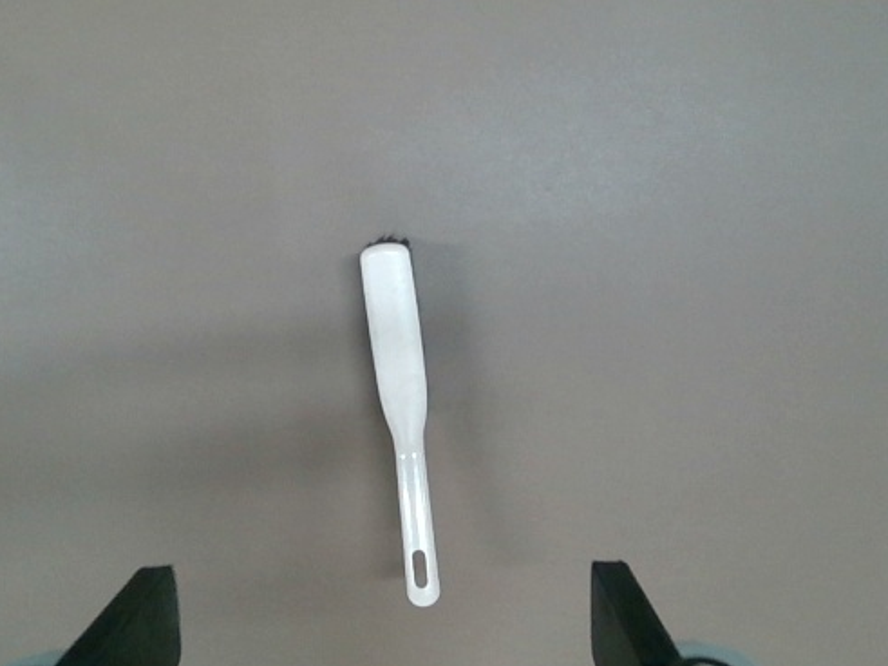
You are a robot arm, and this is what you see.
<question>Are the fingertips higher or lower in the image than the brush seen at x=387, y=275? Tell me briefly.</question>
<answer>In the image, the fingertips appear lower than the brush seen at x=387, y=275.</answer>
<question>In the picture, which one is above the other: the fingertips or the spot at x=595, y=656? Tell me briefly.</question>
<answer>In the picture, the fingertips are above the spot at x=595, y=656.</answer>
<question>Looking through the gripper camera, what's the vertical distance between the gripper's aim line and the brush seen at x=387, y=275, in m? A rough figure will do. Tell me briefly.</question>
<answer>0.05 metres up.</answer>
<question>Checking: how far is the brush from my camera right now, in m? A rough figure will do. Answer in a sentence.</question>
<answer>The depth is 0.53 metres.</answer>
